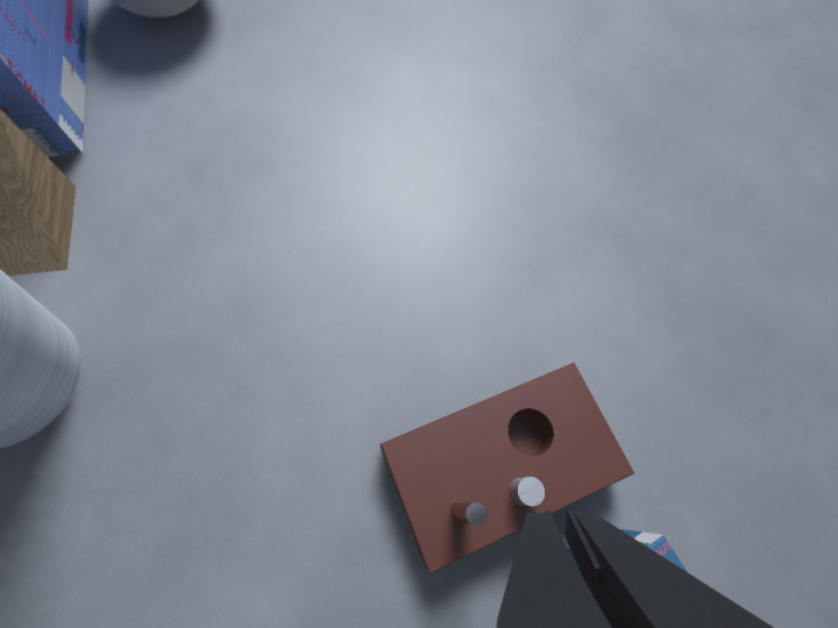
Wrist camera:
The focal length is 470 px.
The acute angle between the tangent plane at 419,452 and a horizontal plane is 0 degrees.
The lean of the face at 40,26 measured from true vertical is 0 degrees.
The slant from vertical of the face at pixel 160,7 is 29 degrees.
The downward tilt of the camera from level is 68 degrees.
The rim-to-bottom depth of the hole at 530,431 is 0.5 inches.
